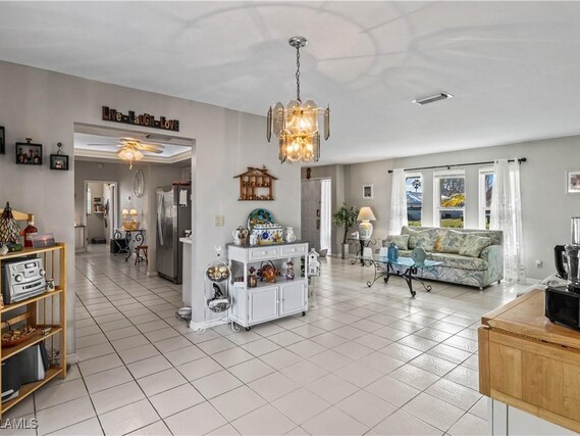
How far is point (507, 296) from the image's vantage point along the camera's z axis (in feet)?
16.4

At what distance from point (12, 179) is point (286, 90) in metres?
2.49

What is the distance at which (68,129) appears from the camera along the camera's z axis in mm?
2915

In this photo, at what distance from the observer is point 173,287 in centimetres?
568

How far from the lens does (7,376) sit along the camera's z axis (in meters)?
2.22

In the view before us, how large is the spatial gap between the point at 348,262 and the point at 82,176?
753 cm

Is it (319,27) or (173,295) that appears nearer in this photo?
(319,27)

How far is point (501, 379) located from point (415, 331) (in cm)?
287

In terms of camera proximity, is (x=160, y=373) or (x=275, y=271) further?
(x=275, y=271)

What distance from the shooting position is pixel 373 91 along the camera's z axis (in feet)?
11.0

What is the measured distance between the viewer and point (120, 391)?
97.3 inches

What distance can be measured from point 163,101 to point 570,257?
3532 mm

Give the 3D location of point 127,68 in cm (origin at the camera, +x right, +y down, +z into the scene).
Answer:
(-137, -126, 280)

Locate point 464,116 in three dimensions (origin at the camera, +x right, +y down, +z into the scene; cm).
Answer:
(226, -131, 424)

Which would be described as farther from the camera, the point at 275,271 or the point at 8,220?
the point at 275,271

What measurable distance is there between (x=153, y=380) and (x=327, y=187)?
7156 mm

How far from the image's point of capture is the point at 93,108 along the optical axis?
303 centimetres

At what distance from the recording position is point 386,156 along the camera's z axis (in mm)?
7491

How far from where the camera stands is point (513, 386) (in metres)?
0.96

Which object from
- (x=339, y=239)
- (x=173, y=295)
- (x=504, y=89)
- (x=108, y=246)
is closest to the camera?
(x=504, y=89)

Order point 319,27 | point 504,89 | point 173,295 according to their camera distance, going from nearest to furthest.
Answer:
point 319,27 → point 504,89 → point 173,295

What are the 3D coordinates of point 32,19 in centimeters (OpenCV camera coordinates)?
(-162, -124, 208)

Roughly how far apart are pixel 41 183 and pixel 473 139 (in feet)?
19.7
